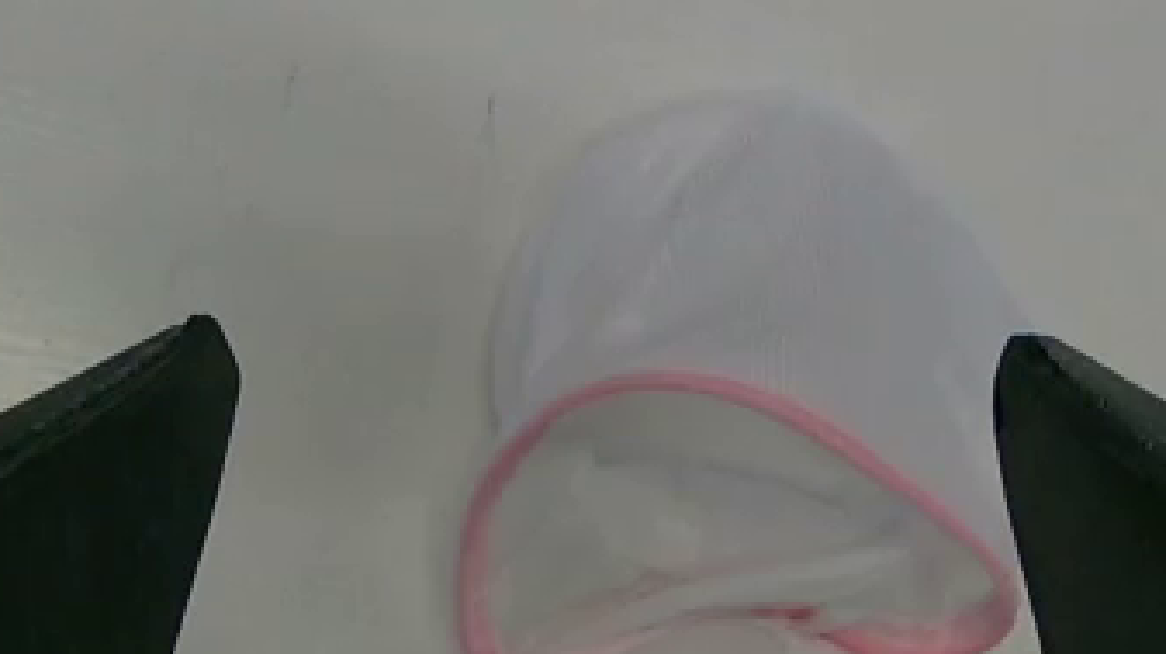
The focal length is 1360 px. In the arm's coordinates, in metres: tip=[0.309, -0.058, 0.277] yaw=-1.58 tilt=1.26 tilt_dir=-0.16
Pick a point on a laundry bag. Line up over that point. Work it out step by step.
Laundry bag: pixel (693, 378)
Spot straight below the gripper: (221, 547)
Error right in the picture ≈ 0.126 m
Error up in the picture ≈ 0.054 m
Picture right, in the arm's axes = (cos(yaw), sin(yaw)) = (cos(-1.58), sin(-1.58)) = (-0.009, -1.000)
Picture up, in the arm's axes = (-sin(yaw), cos(yaw)) = (1.000, -0.009)
Move = error right × picture right + error up × picture up = 0.126 × (-0.009, -1.000) + 0.054 × (1.000, -0.009) = (0.053, -0.126) m
Goal = tip + move = (0.309, -0.058) + (0.053, -0.126) = (0.362, -0.184) m
Distance to move = √(0.053² + (-0.126)²) = 0.137 m
Lined up before the move (within 0.02 m)? 0.137 ≥ 0.02, so no
